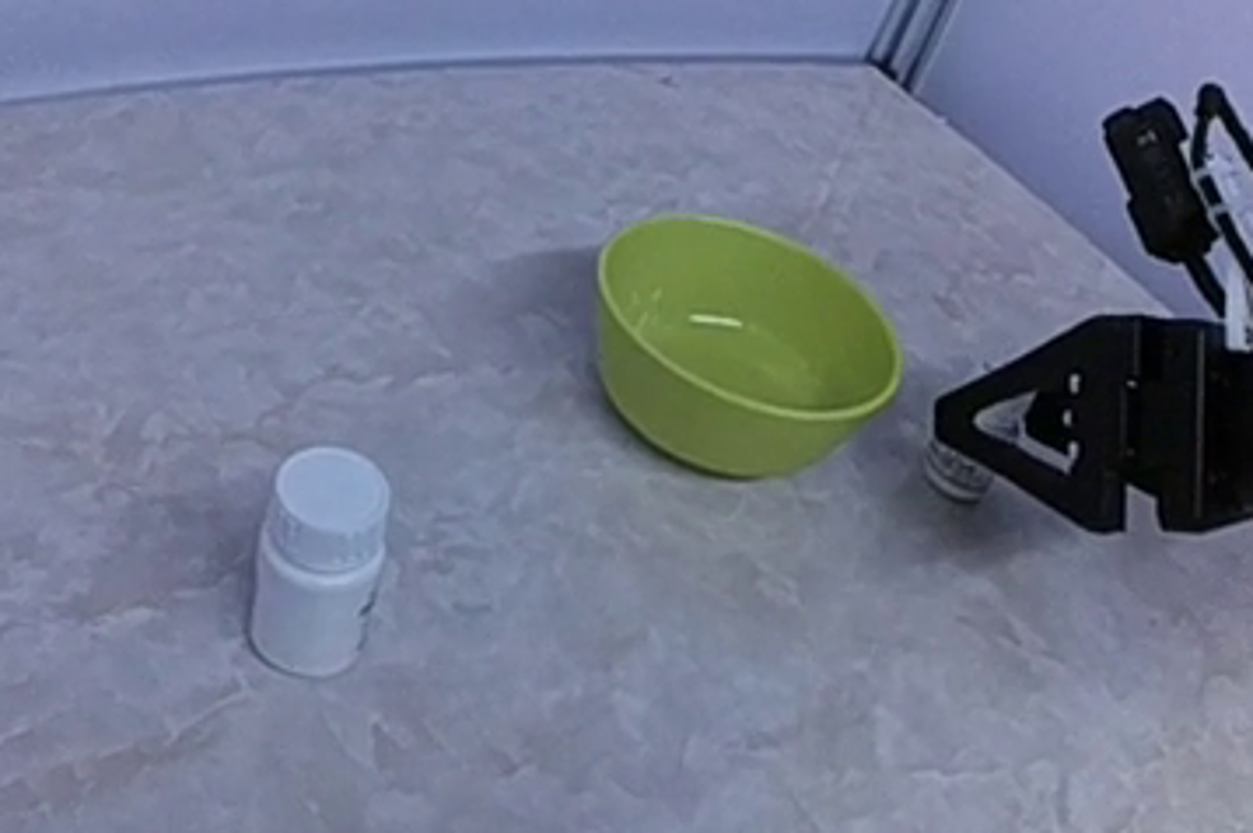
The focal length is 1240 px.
Comparing the small white bottle at (320,554) and the bowl at (750,355), the physically smaller object is the small white bottle.
Moving the small white bottle at (320,554) over to the bowl at (750,355) requires a horizontal shift in the frame to the right.
Distance to the camera of the bowl at (750,355), compared with the small white bottle at (320,554): farther.
In this shot, the vertical image direction of the small white bottle at (320,554) with respect to the bowl at (750,355) is down.
